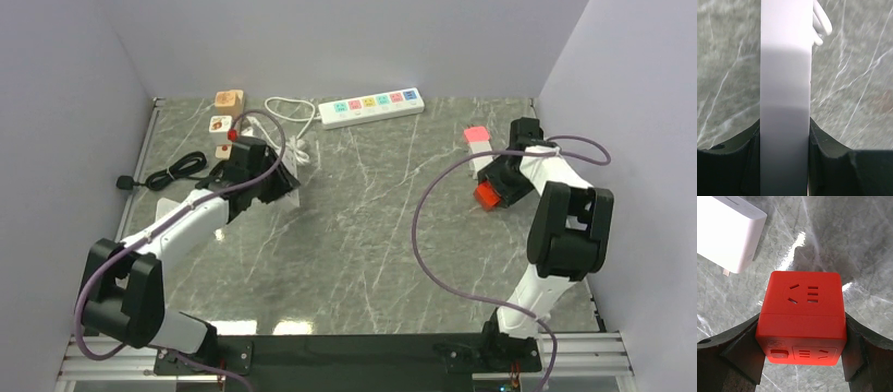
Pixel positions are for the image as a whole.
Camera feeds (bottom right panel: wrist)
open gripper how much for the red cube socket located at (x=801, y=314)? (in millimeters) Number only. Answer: 58
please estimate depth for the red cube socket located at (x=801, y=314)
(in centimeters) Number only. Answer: 10.8
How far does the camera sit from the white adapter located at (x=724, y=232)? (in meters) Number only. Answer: 0.130
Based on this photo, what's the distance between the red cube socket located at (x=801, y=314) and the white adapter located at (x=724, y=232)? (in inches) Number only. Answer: 3.7
